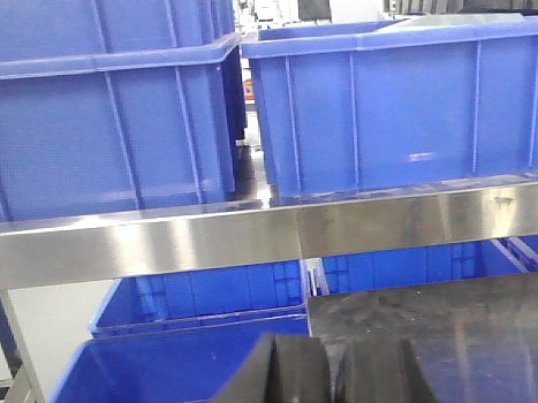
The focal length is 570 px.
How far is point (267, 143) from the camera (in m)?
0.635
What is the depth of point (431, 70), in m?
0.603
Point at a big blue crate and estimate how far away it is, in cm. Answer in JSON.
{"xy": [362, 108], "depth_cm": 61.4}
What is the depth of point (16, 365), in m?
1.004
